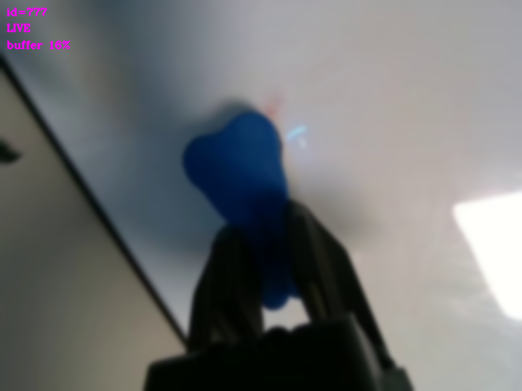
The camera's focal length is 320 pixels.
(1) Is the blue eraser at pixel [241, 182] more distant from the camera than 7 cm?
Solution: Yes.
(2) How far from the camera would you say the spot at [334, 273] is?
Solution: 9.0 cm.
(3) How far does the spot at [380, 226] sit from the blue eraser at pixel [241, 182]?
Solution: 6.9 cm.
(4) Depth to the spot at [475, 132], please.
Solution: 12.3 cm.
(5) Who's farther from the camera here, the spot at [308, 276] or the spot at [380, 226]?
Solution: The spot at [380, 226].
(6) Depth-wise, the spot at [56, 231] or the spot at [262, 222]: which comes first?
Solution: The spot at [262, 222].
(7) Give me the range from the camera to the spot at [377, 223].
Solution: 14.5 cm.
